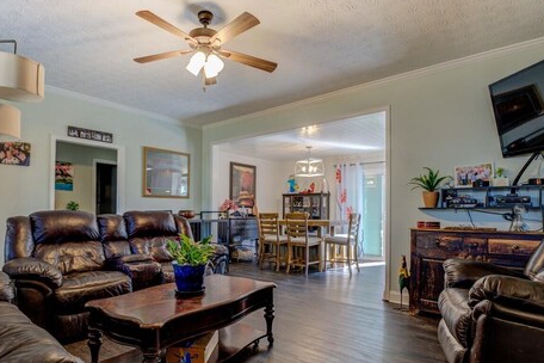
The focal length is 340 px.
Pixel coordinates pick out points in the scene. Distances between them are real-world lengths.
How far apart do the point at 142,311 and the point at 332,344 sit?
1511 mm

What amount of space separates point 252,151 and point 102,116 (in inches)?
144

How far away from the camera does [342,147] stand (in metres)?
7.27

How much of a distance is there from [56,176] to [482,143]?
624cm

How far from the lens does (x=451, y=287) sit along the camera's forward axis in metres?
2.49

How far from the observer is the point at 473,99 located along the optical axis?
11.6 feet

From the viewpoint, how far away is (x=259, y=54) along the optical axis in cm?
338

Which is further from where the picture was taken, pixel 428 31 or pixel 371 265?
pixel 371 265

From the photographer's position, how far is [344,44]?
320 cm

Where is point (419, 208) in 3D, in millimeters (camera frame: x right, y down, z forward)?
(1570, 289, 3739)

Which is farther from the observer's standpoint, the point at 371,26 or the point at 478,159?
the point at 478,159

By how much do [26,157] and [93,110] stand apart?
111 centimetres

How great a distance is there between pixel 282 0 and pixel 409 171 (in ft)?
7.75

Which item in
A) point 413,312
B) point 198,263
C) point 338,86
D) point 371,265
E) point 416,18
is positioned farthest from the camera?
point 371,265

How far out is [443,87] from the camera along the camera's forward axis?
3.72 m

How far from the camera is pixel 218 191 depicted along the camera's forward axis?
7728 millimetres

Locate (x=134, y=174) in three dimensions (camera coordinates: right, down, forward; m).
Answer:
(-2.17, -0.10, 5.23)

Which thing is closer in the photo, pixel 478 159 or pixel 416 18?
pixel 416 18

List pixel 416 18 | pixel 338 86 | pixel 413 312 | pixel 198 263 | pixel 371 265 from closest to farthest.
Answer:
pixel 198 263, pixel 416 18, pixel 413 312, pixel 338 86, pixel 371 265

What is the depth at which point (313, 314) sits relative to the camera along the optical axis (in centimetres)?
339

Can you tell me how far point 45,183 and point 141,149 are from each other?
58.3 inches

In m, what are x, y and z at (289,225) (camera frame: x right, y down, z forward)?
(0.28, 0.74, 5.77)

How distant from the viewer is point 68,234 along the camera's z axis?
327cm
